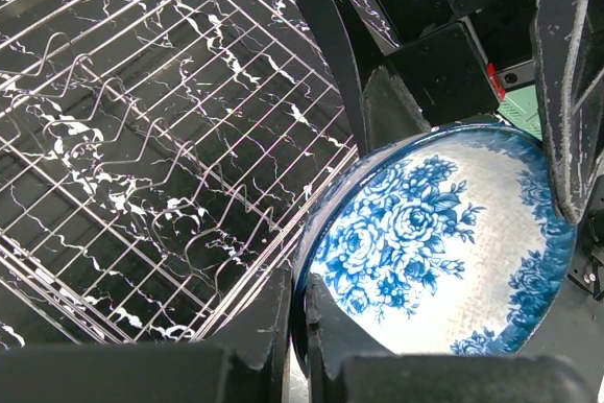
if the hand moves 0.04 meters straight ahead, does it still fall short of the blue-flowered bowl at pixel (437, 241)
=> no
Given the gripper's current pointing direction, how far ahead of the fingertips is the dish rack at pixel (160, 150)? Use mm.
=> 267 millimeters
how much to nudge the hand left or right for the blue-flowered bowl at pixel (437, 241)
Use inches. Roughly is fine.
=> right 2 inches
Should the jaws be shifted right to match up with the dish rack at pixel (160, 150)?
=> no
